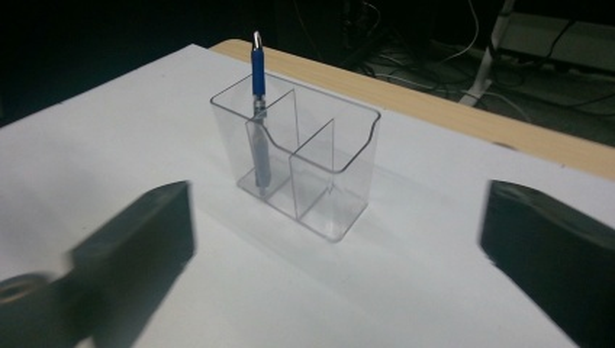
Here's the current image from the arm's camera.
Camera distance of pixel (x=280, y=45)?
1582 mm
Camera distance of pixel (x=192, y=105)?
442 mm
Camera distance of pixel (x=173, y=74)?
509 mm
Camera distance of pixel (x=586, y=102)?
1509 mm
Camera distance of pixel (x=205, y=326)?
227 mm
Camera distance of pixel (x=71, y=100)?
467 mm
